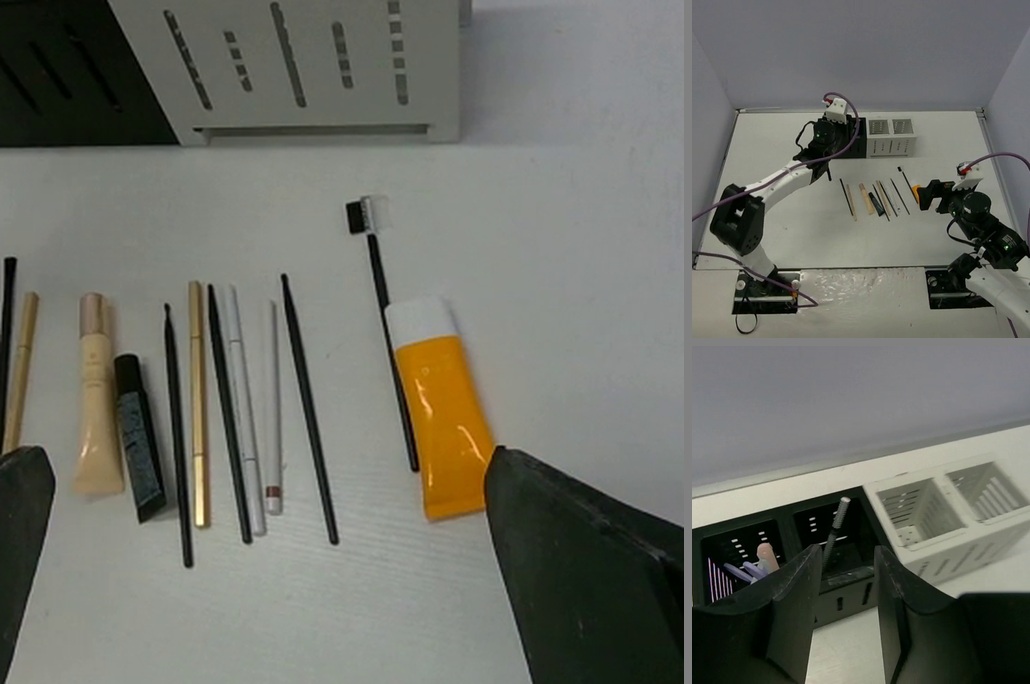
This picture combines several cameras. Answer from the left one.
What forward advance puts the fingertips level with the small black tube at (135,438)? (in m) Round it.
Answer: 0.15
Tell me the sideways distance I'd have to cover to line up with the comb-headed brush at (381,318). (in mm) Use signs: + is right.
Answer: 66
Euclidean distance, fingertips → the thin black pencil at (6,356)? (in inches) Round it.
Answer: 14
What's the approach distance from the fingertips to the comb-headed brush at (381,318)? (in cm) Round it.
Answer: 21
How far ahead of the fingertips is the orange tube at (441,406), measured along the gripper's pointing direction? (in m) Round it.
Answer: 0.14
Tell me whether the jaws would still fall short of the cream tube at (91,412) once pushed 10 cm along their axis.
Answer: yes
